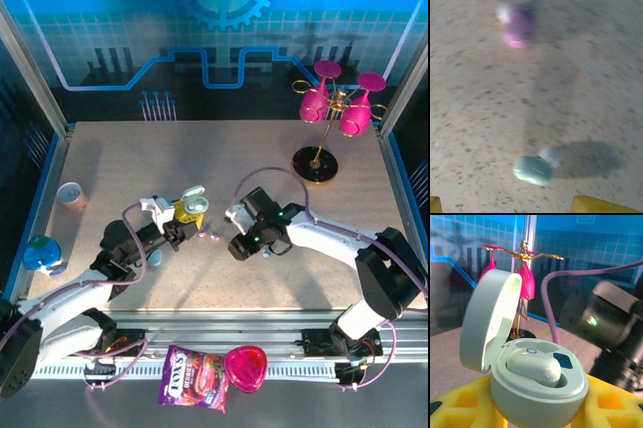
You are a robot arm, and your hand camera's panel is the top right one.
Q: how far are the fingertips from the loose mint earbud at (533,169)? Write numbers in words.
Five centimetres
